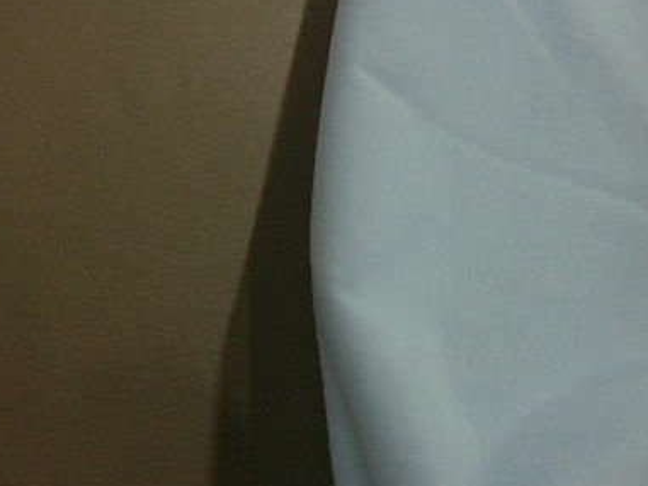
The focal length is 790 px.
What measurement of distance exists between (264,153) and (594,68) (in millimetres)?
109

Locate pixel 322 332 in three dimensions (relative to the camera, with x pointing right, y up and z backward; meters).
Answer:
(0.000, -0.019, -0.168)

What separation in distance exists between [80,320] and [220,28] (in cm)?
6.8

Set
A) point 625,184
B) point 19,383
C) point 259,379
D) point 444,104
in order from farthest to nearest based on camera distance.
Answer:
point 625,184
point 444,104
point 259,379
point 19,383

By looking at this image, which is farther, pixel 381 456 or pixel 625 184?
pixel 625 184

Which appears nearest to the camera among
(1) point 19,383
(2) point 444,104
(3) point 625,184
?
(1) point 19,383

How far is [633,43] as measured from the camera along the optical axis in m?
0.233

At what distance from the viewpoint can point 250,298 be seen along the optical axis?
6.69 inches

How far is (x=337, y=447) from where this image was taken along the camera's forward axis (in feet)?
0.539

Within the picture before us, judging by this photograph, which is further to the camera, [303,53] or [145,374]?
[303,53]

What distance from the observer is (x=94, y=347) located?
0.154 metres

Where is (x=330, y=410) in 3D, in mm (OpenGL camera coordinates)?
(2, -35, -166)

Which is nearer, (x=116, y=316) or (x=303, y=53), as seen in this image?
(x=116, y=316)

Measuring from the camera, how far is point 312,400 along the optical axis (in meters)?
0.175

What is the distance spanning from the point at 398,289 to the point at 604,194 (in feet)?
0.253

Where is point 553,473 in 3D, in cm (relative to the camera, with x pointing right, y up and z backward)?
(5.9, -5.9, -20.1)

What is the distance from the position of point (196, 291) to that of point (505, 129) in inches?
3.69

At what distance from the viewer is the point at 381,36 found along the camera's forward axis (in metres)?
0.190

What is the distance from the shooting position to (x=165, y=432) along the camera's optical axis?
0.159m

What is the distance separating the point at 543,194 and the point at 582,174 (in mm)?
17

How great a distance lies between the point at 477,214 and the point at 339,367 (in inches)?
2.33

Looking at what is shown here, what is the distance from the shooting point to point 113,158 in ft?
0.522

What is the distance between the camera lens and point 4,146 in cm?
15.0
